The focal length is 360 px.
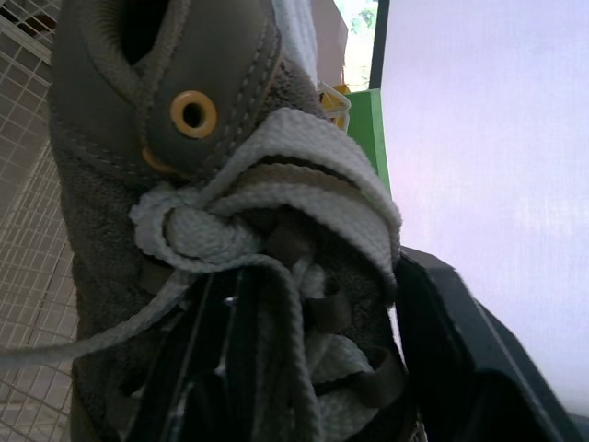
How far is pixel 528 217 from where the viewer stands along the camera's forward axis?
61.4 centimetres

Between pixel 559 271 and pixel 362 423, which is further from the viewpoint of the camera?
pixel 559 271

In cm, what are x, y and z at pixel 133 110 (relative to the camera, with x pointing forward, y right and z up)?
(6.7, -3.0, 2.1)

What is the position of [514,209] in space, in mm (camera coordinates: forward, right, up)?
(628, 387, 24)

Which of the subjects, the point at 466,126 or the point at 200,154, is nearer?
the point at 200,154

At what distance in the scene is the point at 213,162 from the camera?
0.072m

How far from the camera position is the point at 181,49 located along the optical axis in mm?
64

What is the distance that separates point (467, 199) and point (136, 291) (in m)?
0.698

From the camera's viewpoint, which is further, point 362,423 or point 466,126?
point 466,126

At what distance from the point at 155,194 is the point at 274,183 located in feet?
0.089

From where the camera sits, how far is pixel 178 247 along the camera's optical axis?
0.221 ft

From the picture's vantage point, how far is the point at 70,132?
72 millimetres

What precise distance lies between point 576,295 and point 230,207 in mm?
679

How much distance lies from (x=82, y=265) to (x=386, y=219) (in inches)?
2.84

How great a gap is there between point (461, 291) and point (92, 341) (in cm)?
7.5

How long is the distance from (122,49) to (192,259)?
0.043 metres

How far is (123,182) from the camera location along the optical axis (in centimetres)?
7.5

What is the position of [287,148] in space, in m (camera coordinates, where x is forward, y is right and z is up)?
(0.065, -0.001, 0.013)

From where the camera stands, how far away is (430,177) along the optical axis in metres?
0.721

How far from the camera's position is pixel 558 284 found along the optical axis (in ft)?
1.883

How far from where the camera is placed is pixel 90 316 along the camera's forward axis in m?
0.084
